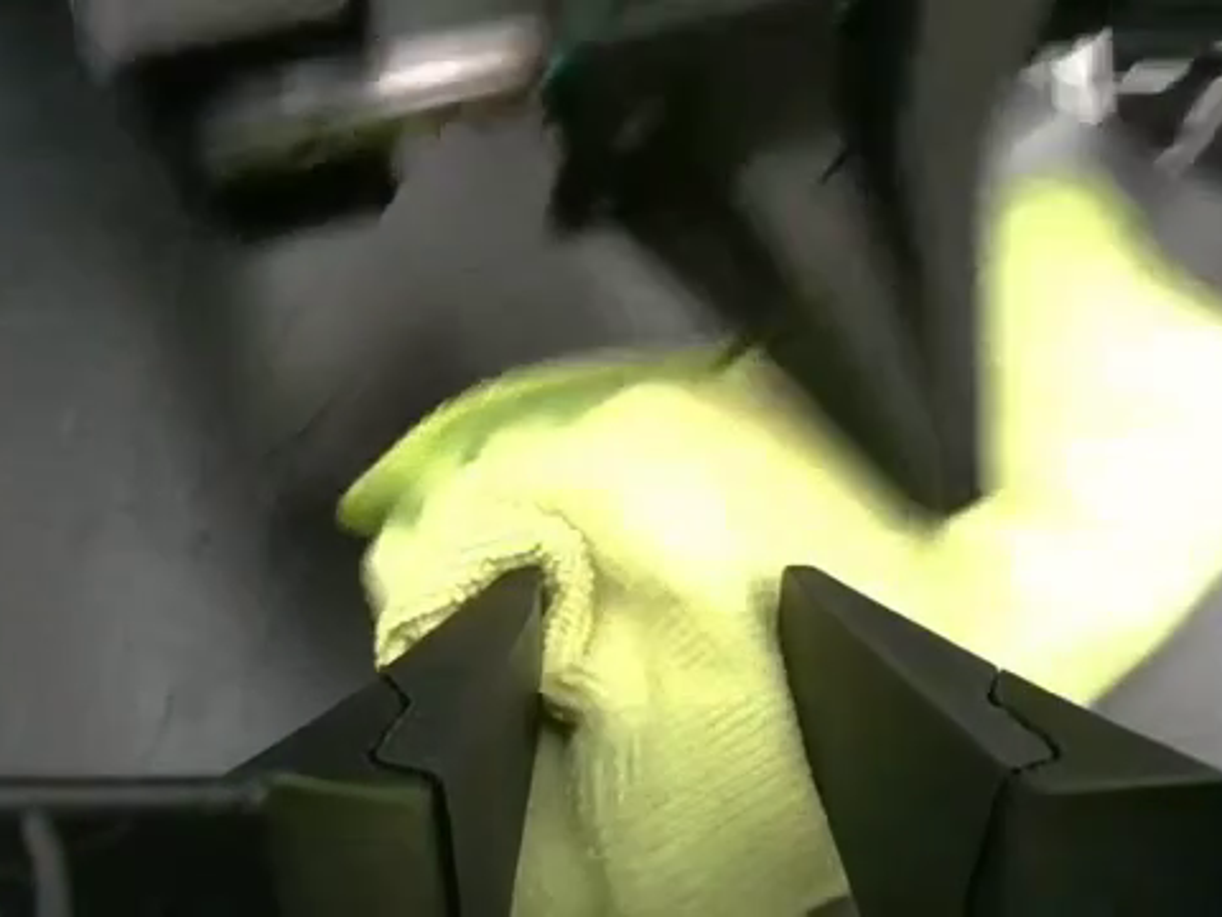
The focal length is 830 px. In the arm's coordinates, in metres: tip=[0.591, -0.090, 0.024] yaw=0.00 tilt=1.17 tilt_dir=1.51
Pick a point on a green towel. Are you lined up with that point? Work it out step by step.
Green towel: at (647, 475)
Spot straight below the gripper: (647, 664)
Error right in the image ≈ 0.000 m
Error up in the image ≈ 0.030 m
Image right, in the arm's axes = (cos(yaw), sin(yaw)) = (cos(0.00), sin(0.00)) = (1.000, 0.000)
Image up, in the arm's axes = (-sin(yaw), cos(yaw)) = (0.000, 1.000)
Move = error right × image right + error up × image up = 0.000 × (1.000, 0.000) + 0.030 × (0.000, 1.000) = (0.000, 0.030) m
New position = tip + move = (0.591, -0.090) + (0.000, 0.030) = (0.591, -0.060) m
Length of the move = √(0.000² + 0.030²) = 0.030 m
Lined up (within 0.02 m)? 0.030 ≥ 0.02, so no
